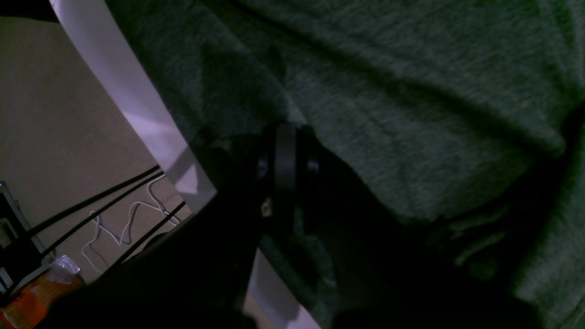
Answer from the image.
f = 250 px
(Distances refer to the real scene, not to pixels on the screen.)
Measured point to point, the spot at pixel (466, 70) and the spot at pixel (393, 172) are 4.9cm apart.
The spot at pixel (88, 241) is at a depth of 116.3cm.
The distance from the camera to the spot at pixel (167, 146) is 13.8cm.
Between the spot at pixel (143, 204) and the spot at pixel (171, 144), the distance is 106.5cm.
